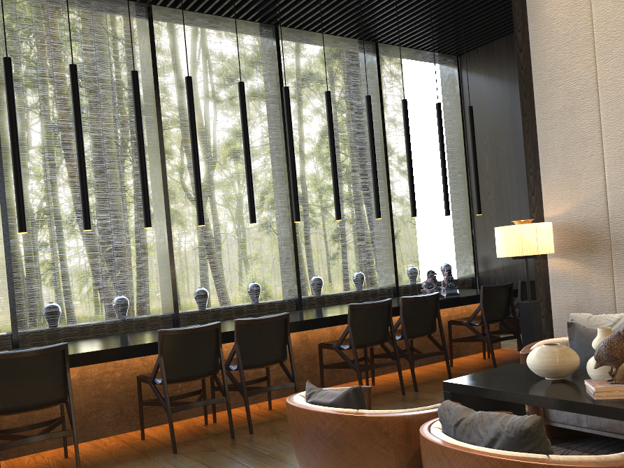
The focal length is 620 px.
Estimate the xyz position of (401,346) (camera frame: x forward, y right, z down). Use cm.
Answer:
(632, 92, 116)

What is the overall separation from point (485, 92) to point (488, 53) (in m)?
0.51

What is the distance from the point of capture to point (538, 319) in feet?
13.7

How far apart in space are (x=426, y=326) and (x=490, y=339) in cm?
79

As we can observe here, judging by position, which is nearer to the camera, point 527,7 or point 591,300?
point 591,300

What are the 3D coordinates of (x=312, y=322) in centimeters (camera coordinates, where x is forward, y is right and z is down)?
(534, 1, 77)

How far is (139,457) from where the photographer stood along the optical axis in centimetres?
401

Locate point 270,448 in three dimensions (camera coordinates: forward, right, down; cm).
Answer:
(397, -27, 140)

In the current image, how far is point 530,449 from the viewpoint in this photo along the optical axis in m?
1.71

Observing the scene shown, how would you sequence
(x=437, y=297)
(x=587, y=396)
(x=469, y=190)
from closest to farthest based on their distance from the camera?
1. (x=587, y=396)
2. (x=437, y=297)
3. (x=469, y=190)

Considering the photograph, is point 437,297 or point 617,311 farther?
point 437,297

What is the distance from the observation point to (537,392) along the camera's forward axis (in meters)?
2.71

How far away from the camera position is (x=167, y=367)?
4.18 meters

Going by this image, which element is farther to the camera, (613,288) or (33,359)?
(613,288)

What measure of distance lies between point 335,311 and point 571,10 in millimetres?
3184

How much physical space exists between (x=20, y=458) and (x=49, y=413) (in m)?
0.34

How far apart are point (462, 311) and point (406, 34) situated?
3.54 metres

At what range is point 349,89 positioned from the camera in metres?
24.6

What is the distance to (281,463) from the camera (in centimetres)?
364

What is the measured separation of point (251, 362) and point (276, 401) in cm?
98

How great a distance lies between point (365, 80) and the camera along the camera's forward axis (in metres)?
8.01

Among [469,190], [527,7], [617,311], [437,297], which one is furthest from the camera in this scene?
[469,190]

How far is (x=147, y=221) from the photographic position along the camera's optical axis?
4.97 metres
